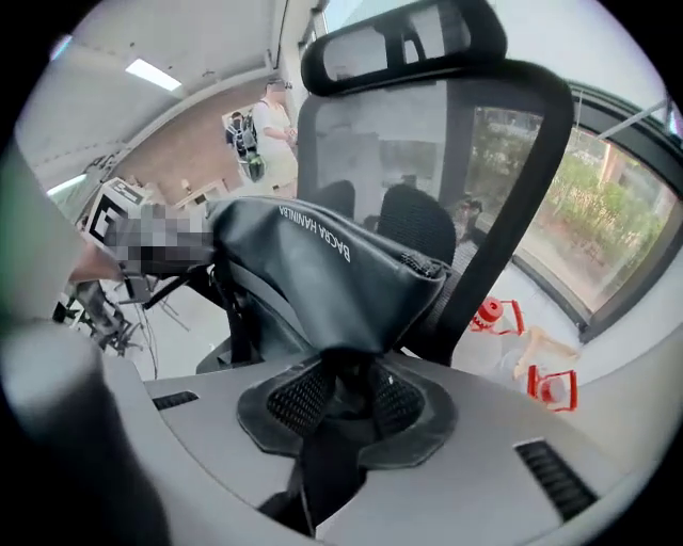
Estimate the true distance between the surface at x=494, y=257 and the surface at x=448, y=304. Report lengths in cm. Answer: roughly 9.0cm
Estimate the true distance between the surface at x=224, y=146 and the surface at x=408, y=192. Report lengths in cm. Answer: roughly 417.1cm
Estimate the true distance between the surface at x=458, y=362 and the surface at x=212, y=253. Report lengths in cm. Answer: roughly 51.7cm
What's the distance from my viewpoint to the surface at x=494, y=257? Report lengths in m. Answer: roughly 0.158m
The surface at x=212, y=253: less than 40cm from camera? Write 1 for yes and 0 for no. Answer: 1
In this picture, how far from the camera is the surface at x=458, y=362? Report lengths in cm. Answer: roughly 30.0cm
